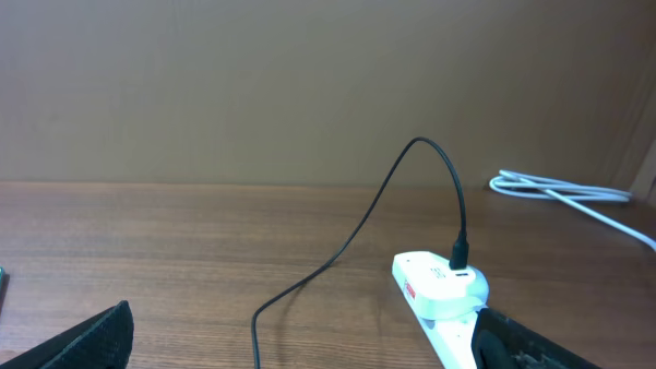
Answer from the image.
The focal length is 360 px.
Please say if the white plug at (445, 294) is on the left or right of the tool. right
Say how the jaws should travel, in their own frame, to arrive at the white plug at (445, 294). Right 12.1cm, then down 13.2cm, then forward 17.0cm
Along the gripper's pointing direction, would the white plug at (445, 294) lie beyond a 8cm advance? Yes
